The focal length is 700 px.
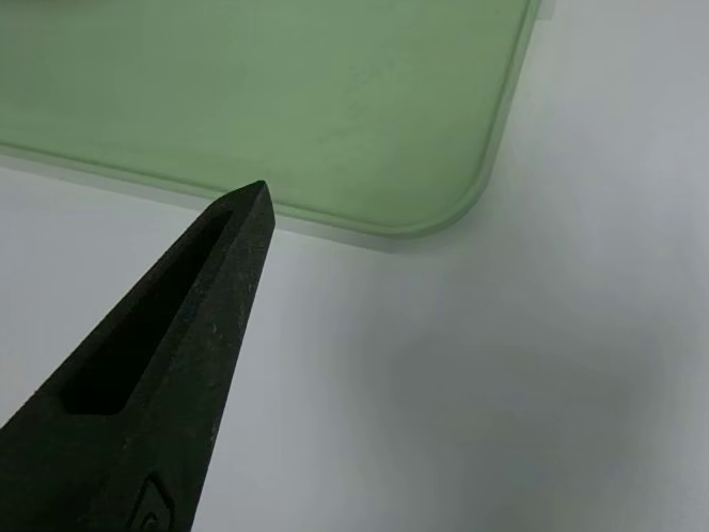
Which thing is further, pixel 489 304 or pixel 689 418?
pixel 489 304

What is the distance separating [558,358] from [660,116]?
10.0cm

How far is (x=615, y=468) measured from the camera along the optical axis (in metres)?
0.217

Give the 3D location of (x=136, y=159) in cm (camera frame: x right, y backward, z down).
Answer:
(-9.3, -31.9, -4.7)

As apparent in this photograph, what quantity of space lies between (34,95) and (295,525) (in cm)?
23.6

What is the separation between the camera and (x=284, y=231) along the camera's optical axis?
0.286 metres

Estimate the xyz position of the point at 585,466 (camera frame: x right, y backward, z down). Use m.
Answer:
(0.076, -0.220, 0.066)

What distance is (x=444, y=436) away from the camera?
24.0cm

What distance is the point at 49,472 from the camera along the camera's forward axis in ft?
0.238

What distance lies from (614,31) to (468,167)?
0.082m

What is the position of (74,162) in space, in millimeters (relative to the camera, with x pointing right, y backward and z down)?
(-121, -329, -46)

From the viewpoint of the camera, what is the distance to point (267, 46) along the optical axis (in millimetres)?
314

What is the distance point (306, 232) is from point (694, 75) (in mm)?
163

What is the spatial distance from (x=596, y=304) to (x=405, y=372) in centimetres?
7.2

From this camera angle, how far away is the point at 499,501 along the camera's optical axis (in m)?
0.227

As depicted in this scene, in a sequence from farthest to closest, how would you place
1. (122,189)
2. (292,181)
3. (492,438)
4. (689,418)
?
1. (122,189)
2. (292,181)
3. (492,438)
4. (689,418)

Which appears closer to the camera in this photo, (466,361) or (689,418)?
(689,418)

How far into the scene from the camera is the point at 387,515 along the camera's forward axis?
0.785 ft

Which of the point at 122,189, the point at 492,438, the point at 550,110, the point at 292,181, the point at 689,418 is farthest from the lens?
the point at 122,189

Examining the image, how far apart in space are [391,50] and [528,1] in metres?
0.061

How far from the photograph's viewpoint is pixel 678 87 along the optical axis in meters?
0.246

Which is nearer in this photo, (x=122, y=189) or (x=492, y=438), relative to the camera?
(x=492, y=438)

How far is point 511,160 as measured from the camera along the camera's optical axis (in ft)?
0.855
